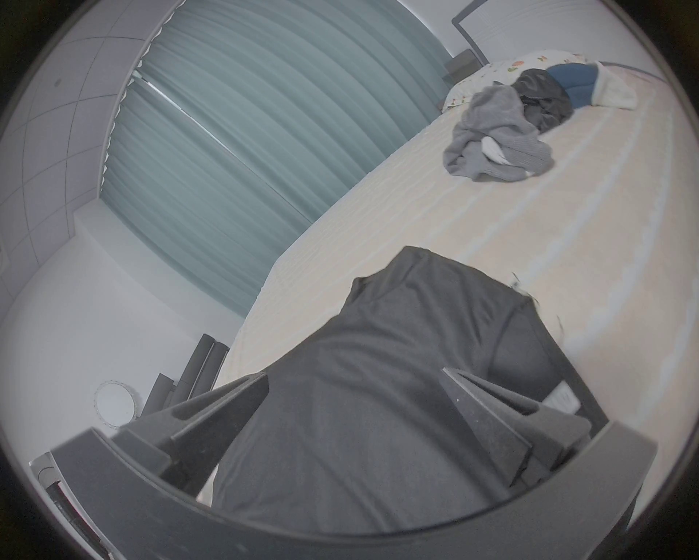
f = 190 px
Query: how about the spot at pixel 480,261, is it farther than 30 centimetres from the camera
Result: No
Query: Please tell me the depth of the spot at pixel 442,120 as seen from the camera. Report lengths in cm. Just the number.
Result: 69
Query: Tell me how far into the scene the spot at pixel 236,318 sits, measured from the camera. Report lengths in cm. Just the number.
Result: 222
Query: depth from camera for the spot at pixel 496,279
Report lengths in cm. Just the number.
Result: 16
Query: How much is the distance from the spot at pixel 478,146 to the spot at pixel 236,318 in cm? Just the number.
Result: 272
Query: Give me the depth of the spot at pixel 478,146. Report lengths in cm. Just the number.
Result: 25
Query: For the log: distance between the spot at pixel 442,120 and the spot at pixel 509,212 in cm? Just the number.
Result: 90
